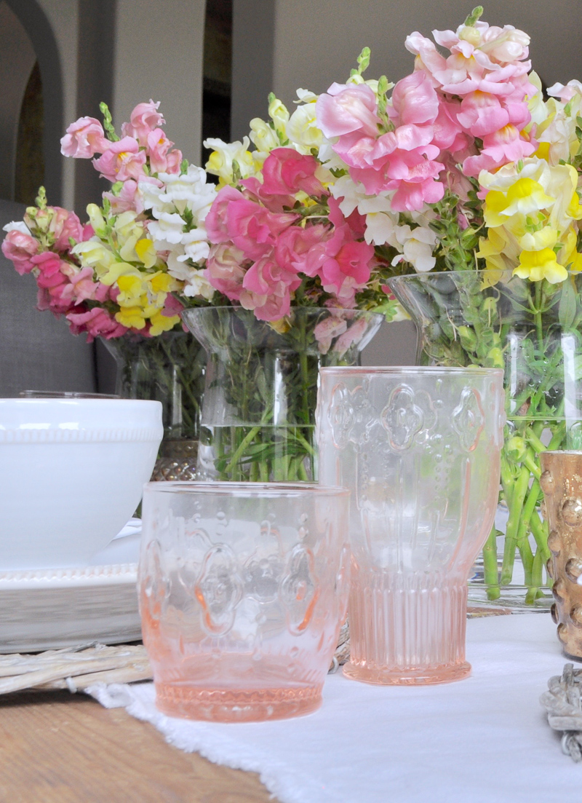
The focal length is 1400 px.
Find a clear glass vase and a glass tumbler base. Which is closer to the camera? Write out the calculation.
Clear glass vase: at (269, 387), depth ≈ 101.9 cm
Glass tumbler base: at (236, 702), depth ≈ 60.2 cm
Compare the depths: 60.2 < 101.9
Closer: glass tumbler base
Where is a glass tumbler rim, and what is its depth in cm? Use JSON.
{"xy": [249, 488], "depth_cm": 60.6}
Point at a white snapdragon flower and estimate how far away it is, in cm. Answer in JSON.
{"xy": [181, 226], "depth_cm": 105.1}
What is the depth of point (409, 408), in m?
0.667
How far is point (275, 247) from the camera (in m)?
0.950
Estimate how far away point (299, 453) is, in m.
1.011
